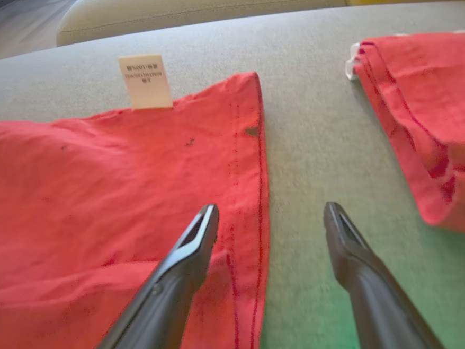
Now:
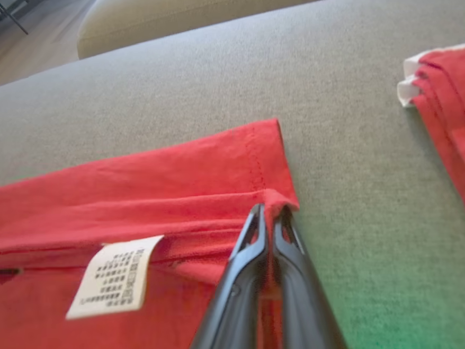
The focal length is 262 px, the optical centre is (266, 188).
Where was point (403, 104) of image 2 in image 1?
[349, 77]
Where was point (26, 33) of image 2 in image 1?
out of view
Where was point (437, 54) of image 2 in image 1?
[371, 38]
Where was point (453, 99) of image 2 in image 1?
[379, 63]
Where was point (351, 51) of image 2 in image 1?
[312, 43]
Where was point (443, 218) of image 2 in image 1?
[374, 148]
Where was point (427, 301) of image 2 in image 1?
[360, 199]
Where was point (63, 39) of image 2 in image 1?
[33, 39]
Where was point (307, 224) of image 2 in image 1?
[274, 154]
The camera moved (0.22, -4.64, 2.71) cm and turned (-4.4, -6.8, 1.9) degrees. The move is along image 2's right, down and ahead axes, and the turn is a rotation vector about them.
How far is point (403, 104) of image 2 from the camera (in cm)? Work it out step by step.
Match in image 1: (349, 77)
Lens distortion: small
Corrected for the turn = (349, 77) rotated by (4.4, 6.8, -1.9) degrees = (384, 43)
Parallax in y = 43 - 104 = -61 px
Pixels from centre = 43 - 188 = -145 px
Depth = (focal length * move down - pixels from centre * move ahead) / parallax = (262 * (-4.64) - (-145) * 2.71) / (-61) = (-1215.68 - (-392.95)) / (-61) = -822.73 / (-61) = 13.5 cm
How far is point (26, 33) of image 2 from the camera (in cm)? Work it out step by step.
Match in image 1: out of view, so can't triangulate
Depth by eye ≈ 169.0 cm
